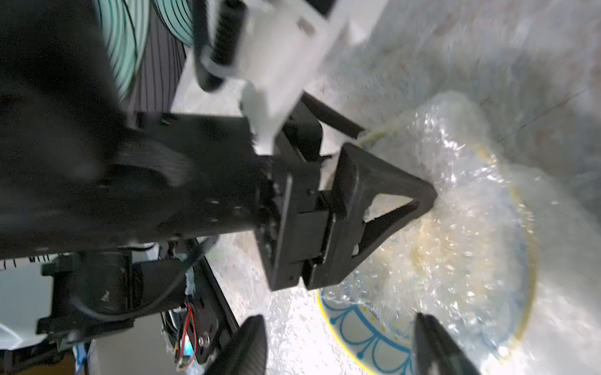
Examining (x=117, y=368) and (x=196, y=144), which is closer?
(x=196, y=144)

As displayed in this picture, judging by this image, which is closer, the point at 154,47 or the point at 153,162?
the point at 153,162

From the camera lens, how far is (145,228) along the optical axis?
0.428 feet

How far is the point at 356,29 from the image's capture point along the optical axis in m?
0.123

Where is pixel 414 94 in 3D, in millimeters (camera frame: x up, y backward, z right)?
(64, -204, 85)

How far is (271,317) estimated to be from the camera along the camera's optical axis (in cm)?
30.7

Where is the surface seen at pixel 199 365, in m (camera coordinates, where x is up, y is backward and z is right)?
(-0.206, -0.397, -0.123)

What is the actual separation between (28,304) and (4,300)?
0.052 feet

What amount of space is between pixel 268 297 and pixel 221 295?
0.090m

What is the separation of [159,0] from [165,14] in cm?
2.2

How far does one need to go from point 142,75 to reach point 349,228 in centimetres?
56.2

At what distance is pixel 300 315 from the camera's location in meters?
0.279

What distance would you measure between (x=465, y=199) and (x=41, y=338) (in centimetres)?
37.3

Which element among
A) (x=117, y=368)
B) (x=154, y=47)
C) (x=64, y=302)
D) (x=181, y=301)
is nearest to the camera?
(x=64, y=302)

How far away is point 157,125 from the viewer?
0.127m

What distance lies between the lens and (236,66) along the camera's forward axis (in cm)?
12.2

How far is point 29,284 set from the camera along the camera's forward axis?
0.996ft

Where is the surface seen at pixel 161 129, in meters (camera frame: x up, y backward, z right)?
(0.023, -0.126, -0.057)

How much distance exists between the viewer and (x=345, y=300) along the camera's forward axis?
0.198m

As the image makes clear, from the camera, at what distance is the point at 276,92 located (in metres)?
0.128

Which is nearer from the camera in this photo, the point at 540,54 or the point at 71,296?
the point at 540,54

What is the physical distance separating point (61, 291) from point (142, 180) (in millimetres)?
276

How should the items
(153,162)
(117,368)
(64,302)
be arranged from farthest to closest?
(117,368) > (64,302) > (153,162)
